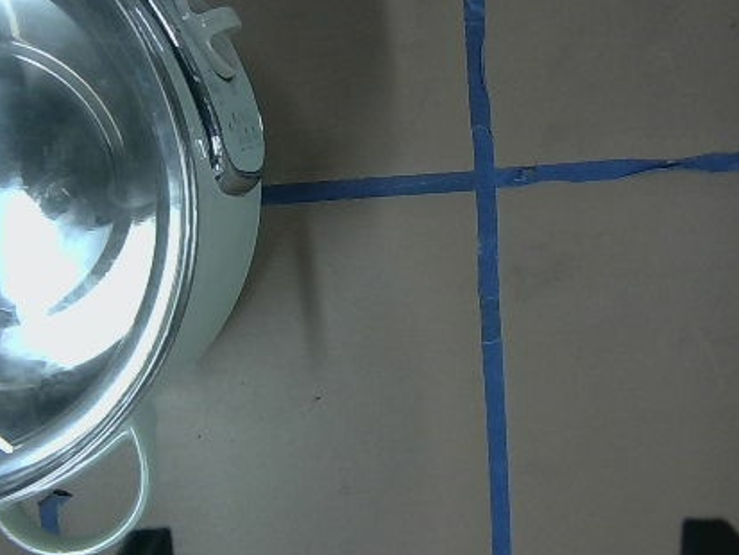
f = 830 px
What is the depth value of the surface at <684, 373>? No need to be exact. 431 millimeters
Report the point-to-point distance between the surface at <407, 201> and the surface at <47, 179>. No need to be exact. 171 millimeters
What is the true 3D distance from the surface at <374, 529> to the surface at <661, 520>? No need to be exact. 151 millimeters
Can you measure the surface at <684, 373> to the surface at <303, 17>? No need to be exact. 264 millimeters
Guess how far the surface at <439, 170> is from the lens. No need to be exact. 417 millimeters
